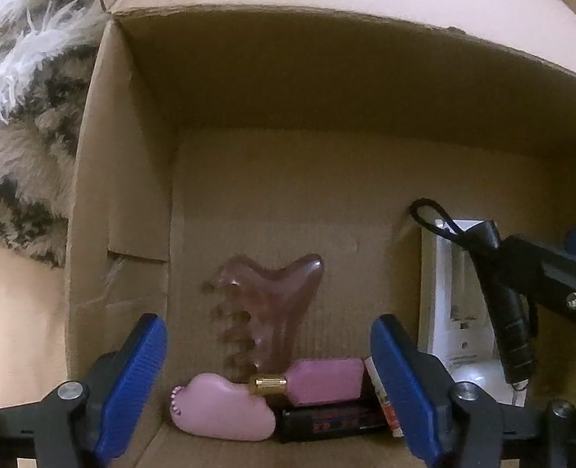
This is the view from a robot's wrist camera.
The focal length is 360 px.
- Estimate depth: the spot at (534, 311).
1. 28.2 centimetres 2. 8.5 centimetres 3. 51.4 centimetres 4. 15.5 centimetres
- 4
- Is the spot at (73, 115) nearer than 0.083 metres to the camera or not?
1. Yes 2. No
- 2
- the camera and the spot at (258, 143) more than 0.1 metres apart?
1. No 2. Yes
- 2
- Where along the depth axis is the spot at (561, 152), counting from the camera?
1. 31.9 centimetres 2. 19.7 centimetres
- 2
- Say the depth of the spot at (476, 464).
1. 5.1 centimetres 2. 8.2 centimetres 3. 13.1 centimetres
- 1
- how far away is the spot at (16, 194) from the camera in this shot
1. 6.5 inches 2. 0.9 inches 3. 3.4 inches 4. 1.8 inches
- 1
